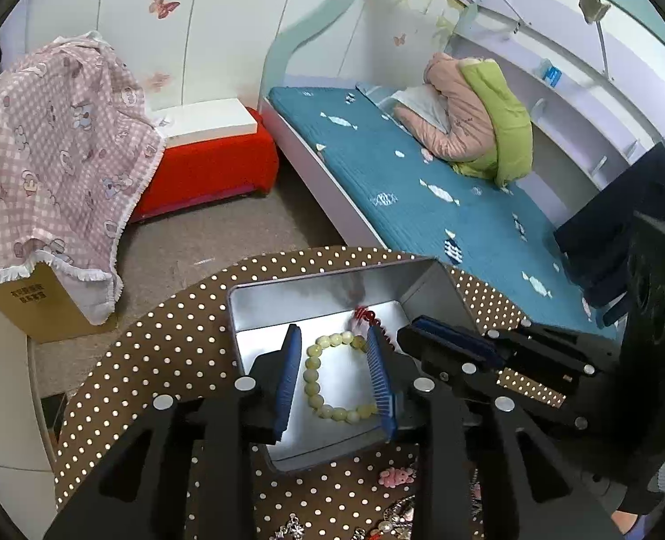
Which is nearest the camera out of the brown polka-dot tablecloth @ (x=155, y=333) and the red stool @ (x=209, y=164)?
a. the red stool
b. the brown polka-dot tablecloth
b. the brown polka-dot tablecloth
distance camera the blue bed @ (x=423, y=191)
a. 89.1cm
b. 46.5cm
a. 89.1cm
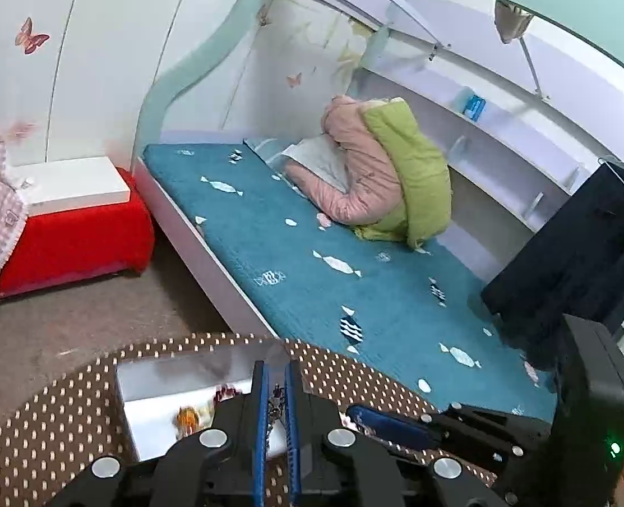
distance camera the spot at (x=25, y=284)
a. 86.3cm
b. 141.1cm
a. 86.3cm
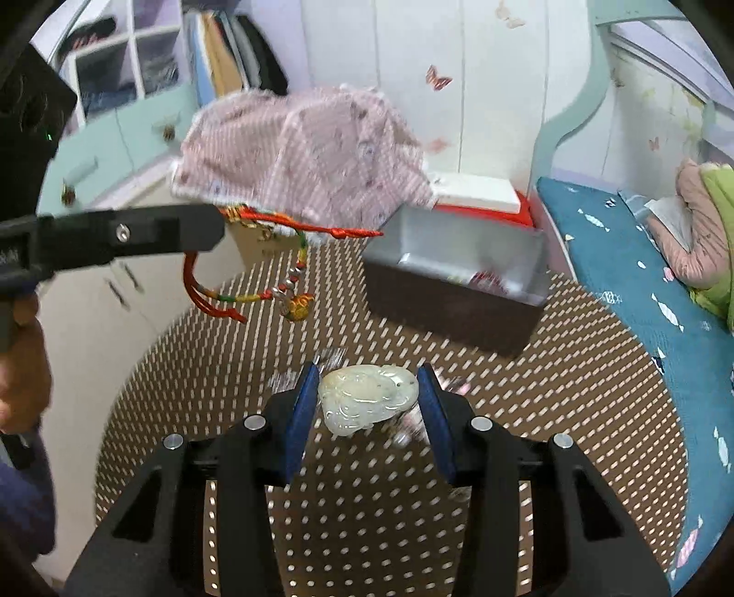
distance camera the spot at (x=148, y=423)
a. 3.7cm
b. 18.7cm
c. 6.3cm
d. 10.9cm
b. 18.7cm
